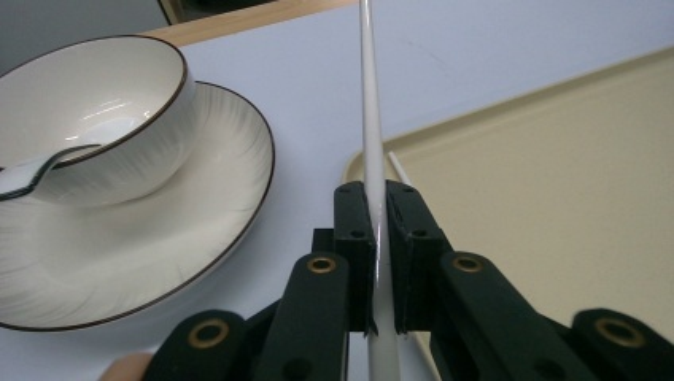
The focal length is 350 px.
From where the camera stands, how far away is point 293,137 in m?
0.259

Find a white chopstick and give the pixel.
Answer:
(371, 119)

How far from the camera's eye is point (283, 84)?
297 millimetres

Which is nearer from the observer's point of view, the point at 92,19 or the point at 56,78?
the point at 56,78

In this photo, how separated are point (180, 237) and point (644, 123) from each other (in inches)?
12.81

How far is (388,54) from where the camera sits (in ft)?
1.033

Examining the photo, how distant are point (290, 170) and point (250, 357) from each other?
0.186 m

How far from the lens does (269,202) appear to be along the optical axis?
22.5cm

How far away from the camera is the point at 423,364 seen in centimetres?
16.3

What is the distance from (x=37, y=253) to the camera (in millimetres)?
201

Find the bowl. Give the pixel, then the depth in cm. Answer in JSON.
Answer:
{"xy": [104, 111], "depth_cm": 22.9}

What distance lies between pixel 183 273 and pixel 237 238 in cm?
4.1

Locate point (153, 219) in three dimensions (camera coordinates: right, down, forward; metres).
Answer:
(-0.114, 0.018, 0.213)

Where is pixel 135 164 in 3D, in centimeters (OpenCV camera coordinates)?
(-10.2, -1.3, 17.3)

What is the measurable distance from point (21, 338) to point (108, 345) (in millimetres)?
50

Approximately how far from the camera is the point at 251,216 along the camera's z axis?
0.594 ft

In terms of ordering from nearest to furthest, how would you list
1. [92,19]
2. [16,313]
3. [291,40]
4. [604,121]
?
[16,313]
[604,121]
[291,40]
[92,19]

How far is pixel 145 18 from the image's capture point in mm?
1147

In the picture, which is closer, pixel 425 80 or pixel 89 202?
pixel 89 202
